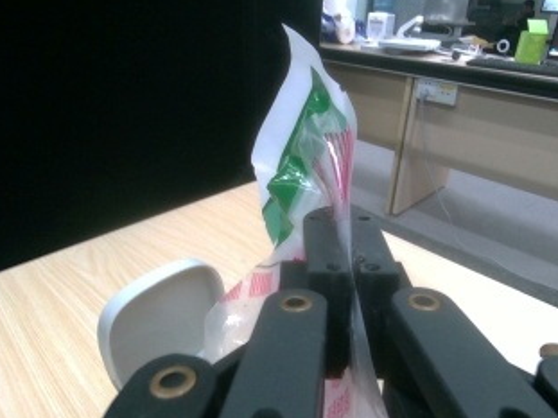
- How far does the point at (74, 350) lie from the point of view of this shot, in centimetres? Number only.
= 39.1
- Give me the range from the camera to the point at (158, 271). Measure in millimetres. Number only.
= 209
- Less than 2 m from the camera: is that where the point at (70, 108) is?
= Yes.
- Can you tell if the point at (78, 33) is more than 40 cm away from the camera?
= Yes.
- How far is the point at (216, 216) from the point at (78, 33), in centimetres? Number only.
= 43.8
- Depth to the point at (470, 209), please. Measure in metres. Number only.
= 2.174
